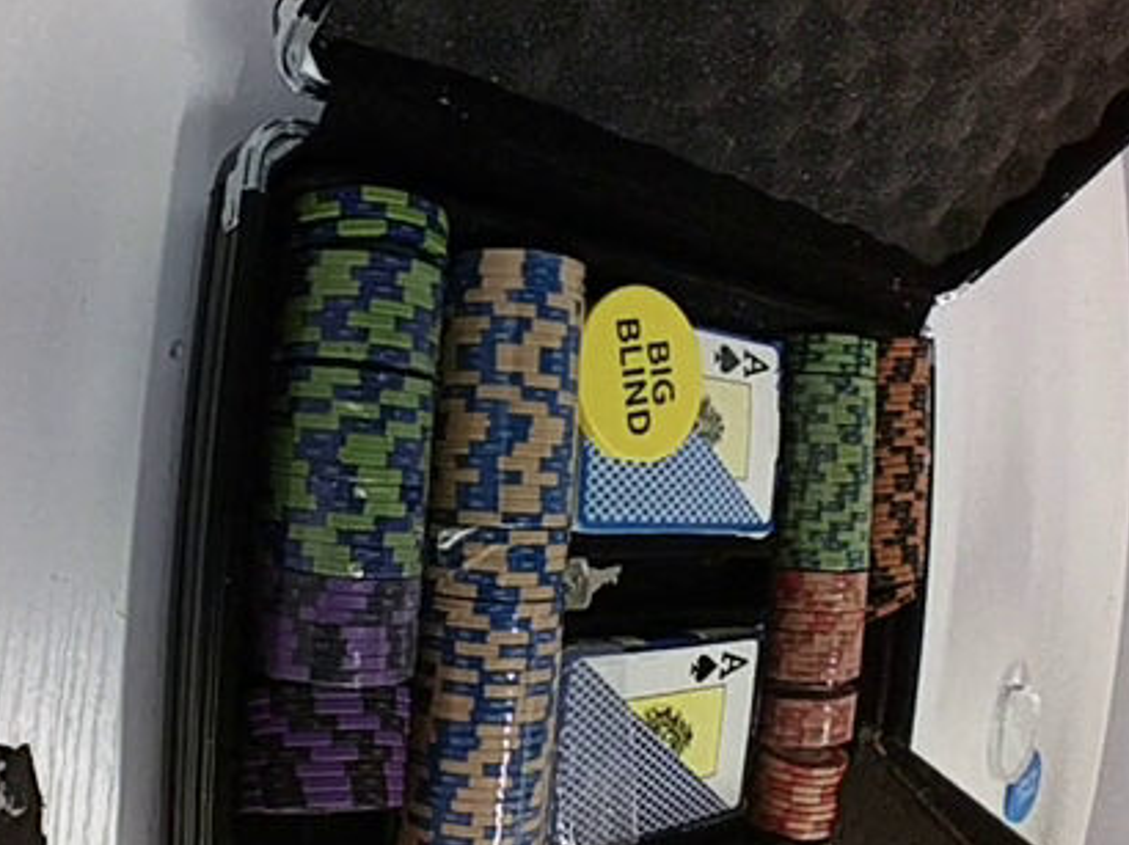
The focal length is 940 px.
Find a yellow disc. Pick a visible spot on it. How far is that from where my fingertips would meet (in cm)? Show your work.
Where the fingertips would meet: at (439, 816), depth ≈ 9.3 cm
Yellow disc: at (642, 353), depth ≈ 26.1 cm
Ahead = object depth - fingertip depth = 26.1 - 9.3 = 16.8 cm
Right of the fingertips ≈ 5.7 cm
Down from the fingertips ≈ -4.7 cm
Straight-line distance = sqrt(ahead^2 + right^2 + down^2) = sqrt(16.8^2 + 5.7^2 + (-4.7)^2) = 18.4 cm
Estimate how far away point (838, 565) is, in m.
0.29
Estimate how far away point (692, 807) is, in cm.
26.7
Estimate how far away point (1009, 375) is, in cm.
48.2
